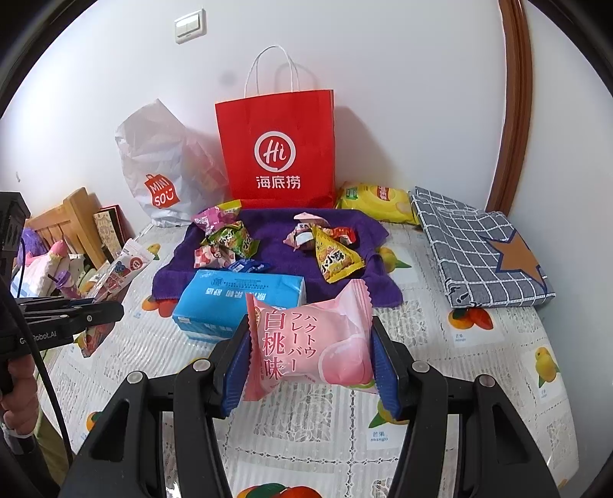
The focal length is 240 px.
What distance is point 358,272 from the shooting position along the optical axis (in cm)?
33.3

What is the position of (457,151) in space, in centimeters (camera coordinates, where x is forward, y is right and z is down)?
(46.2, 36.6, -27.4)

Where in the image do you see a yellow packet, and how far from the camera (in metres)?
[376,199], 0.486 metres

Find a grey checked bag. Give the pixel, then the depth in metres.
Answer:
(479, 249), 0.378 metres

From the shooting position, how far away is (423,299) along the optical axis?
318 millimetres

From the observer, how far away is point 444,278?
0.32 m

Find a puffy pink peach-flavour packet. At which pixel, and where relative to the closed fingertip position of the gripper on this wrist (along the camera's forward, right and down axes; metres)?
(310, 345), offset (-0.035, -0.001, -0.001)

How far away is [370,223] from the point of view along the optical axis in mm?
436

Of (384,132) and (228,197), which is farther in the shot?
(228,197)

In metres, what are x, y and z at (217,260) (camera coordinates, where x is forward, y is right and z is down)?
(0.379, -0.159, 0.000)

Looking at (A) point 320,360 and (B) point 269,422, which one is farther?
(B) point 269,422

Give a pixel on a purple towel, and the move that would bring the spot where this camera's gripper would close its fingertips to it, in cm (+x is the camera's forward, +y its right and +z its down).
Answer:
(268, 230), offset (34.7, -8.8, -9.9)

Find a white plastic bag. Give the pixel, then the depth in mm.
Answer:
(161, 164), 394 mm

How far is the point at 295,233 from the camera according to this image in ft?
1.23

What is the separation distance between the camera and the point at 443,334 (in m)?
0.27

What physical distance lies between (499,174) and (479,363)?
0.51m

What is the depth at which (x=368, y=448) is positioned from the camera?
17.1 cm

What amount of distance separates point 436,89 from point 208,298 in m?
0.61

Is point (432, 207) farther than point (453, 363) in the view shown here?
Yes

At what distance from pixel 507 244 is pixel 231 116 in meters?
0.62

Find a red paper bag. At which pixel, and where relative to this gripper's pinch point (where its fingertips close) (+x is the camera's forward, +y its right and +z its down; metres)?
(276,153), offset (0.289, -0.068, -0.242)

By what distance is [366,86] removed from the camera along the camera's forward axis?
0.41 meters

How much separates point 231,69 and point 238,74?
2.5cm
